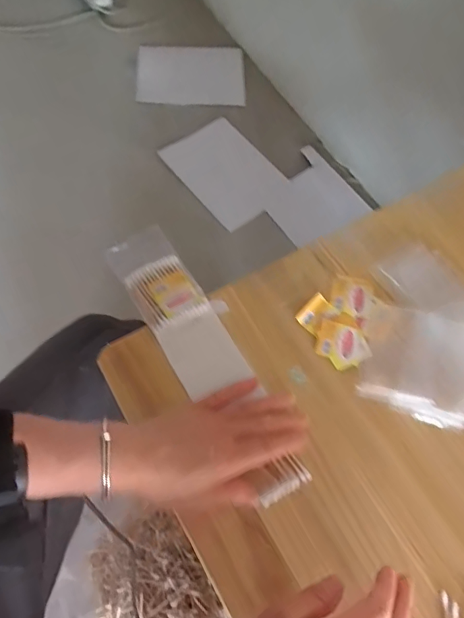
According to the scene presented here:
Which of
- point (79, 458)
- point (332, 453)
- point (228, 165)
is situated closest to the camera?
point (79, 458)

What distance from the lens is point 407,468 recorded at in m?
0.425

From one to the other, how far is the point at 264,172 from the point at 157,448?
93.9cm

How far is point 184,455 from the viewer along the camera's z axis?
14.38 inches

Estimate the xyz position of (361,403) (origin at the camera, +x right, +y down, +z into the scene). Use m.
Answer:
(0.123, 0.090, 0.447)

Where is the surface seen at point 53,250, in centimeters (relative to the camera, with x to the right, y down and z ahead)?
(-48.1, -15.9, 127.3)

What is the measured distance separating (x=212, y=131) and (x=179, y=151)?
103 mm

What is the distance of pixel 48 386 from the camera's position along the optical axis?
47.3cm

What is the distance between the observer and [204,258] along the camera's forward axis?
1.160 meters

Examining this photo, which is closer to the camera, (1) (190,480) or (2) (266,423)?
(1) (190,480)

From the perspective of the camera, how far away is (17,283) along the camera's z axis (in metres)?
1.283

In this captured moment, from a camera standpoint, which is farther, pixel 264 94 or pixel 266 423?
pixel 264 94

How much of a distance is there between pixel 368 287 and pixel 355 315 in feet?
0.114

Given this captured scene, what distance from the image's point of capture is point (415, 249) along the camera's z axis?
19.88 inches

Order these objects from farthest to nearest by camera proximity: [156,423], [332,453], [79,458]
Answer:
[332,453], [156,423], [79,458]

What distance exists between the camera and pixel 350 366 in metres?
0.462

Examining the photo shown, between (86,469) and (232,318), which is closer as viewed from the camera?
(86,469)

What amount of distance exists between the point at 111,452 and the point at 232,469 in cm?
9.6

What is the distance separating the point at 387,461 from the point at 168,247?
0.301 metres

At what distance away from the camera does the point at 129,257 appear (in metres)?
0.505

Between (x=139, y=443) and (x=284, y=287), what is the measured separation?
0.213 m

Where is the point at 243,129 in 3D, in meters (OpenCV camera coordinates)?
(0.030, -0.480, 1.261)

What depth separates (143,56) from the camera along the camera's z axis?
4.247 feet
